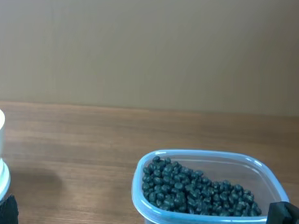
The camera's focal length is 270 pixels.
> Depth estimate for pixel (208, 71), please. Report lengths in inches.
23.6 inches
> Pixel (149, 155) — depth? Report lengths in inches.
12.8 inches
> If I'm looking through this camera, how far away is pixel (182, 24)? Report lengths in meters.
0.558 meters
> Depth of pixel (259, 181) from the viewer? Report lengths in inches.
12.5 inches
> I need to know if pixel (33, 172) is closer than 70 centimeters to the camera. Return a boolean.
True
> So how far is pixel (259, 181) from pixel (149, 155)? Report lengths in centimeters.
13.6 centimeters
